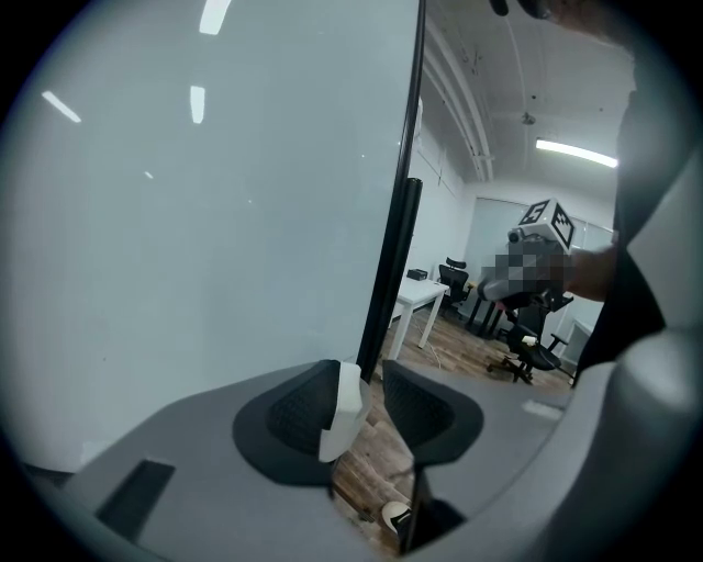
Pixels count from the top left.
Find any box and give the pixel.
x=343, y=409
Which of these is closer to the viewer: the point at x=493, y=212 or the point at x=260, y=154? Reply in plain English.
Pretty sure it's the point at x=260, y=154.
